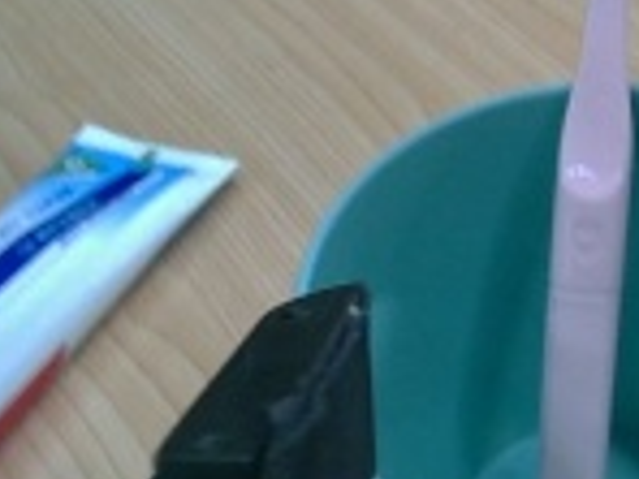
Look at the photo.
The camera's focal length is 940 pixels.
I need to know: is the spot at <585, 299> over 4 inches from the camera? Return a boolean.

true

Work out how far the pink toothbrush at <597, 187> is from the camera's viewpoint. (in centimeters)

14.9 centimeters

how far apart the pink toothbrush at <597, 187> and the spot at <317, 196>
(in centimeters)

15.8 centimeters

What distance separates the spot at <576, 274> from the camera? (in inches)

6.0 inches

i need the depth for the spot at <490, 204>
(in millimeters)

168 millimeters

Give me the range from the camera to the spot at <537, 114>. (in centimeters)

15.9 centimeters

